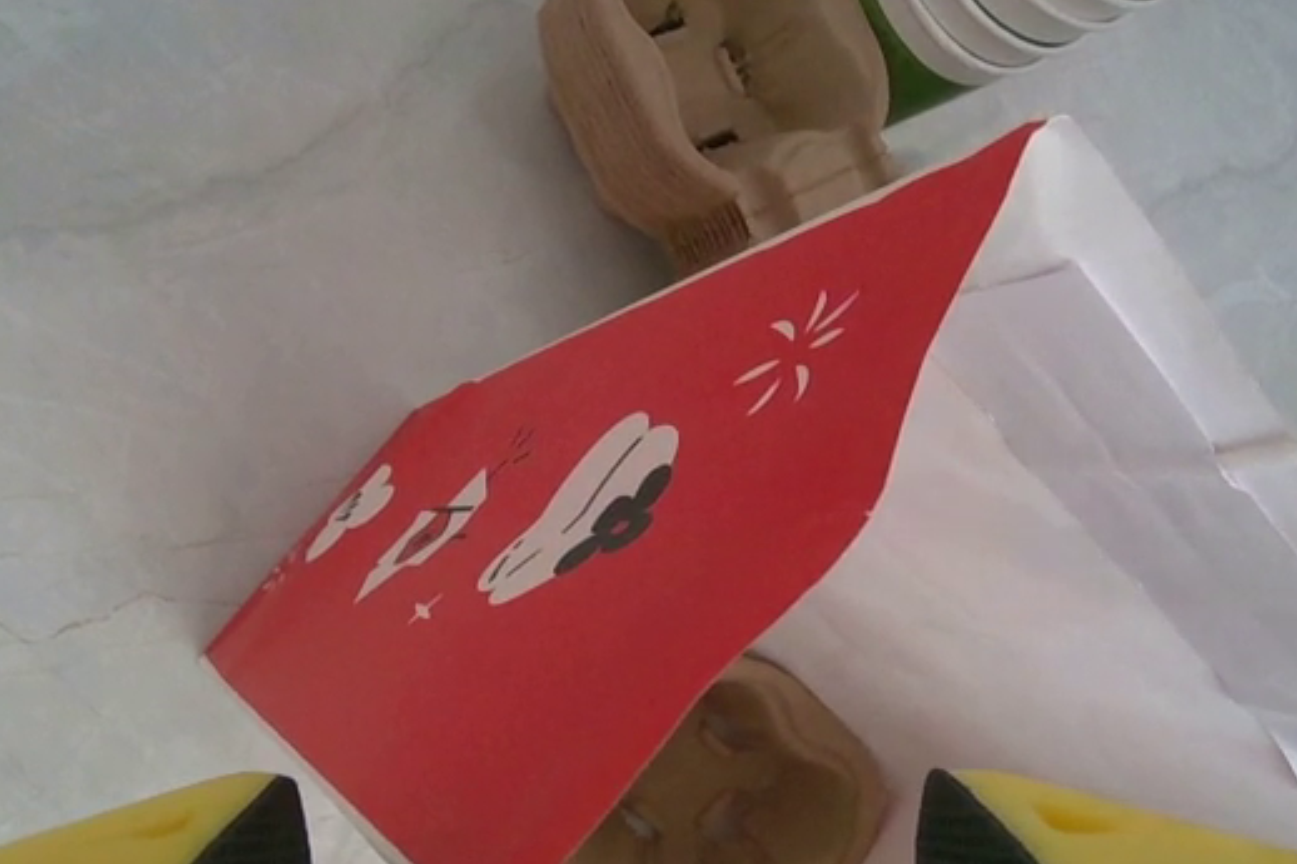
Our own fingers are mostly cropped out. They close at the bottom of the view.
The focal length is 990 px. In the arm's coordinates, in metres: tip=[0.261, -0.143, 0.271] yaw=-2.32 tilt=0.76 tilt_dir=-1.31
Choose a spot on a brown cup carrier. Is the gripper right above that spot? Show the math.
Brown cup carrier: at (732, 852)
Going straight down, the gripper lands at: (255, 679)
Gap right in the picture ~ 0.165 m
Gap up in the picture ~ -0.065 m
Picture right, in the arm's axes = (cos(yaw), sin(yaw)) = (cos(-2.32), sin(-2.32)) = (-0.681, -0.732)
Picture up, in the arm's axes = (-sin(yaw), cos(yaw)) = (0.732, -0.681)
Move = gap right * picture right + gap up * picture up = 0.165 * (-0.681, -0.732) + (-0.065) * (0.732, -0.681) = (-0.160, -0.077) m
Goal = tip + move = (0.261, -0.143) + (-0.160, -0.077) = (0.101, -0.220) m
Length of the move = sqrt((-0.160)**2 + (-0.077)**2) = 0.178 m
Lined up (within 0.02 m)? 0.178 >= 0.02, so no
